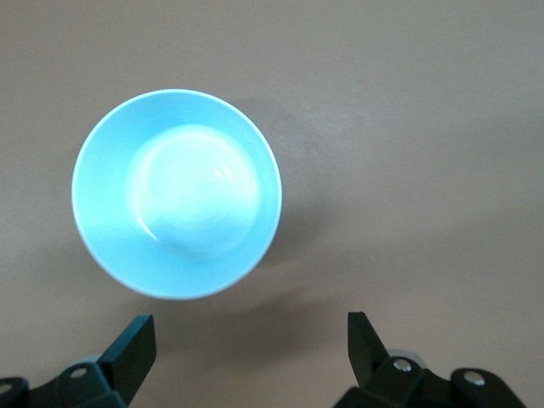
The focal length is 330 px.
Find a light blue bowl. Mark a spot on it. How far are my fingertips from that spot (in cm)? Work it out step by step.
Where the fingertips would meet: at (252, 325), depth ≈ 16.4 cm
Light blue bowl: at (176, 184), depth ≈ 23.3 cm
Ahead = object depth - fingertip depth = 23.3 - 16.4 = 6.9 cm
Right of the fingertips ≈ -5.8 cm
Down from the fingertips ≈ -7.4 cm
Straight-line distance = sqrt(ahead^2 + right^2 + down^2) = sqrt(6.9^2 + (-5.8)^2 + (-7.4)^2) = 11.7 cm
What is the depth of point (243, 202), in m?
0.23
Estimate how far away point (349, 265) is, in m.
0.24
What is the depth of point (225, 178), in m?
0.23
